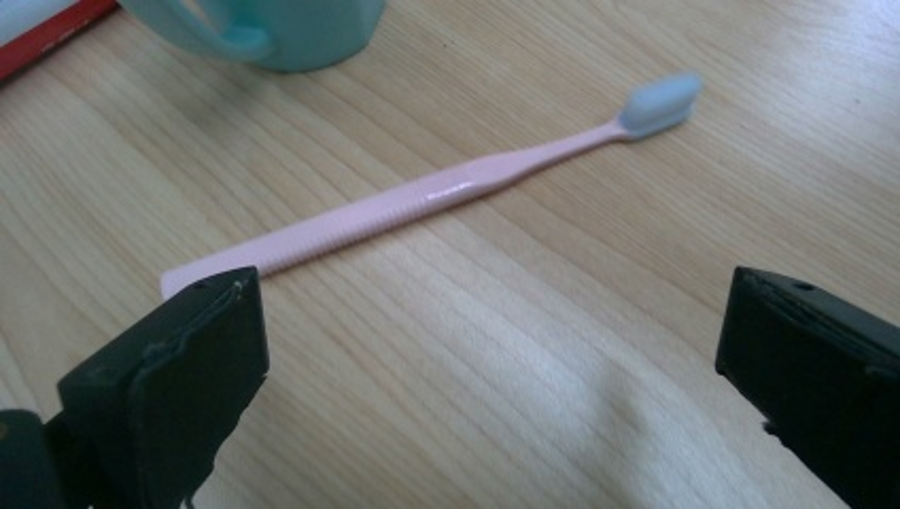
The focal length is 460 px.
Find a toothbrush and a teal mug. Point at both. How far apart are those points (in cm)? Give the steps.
Toothbrush: pixel (656, 111), depth ≈ 15.6 cm
Teal mug: pixel (291, 37), depth ≈ 16.7 cm
Offset in the image plane ≈ 13.1 cm
Depth offset = 16.7 − 15.6 = 1.1 cm
Distance = √(offset in the image plane² + depth offset²) = √(13.1² + 1.1²) = 13.1 cm
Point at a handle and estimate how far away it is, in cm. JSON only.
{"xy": [245, 43], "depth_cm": 15.6}
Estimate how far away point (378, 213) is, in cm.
14.9
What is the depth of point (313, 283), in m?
0.145
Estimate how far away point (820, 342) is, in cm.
6.6
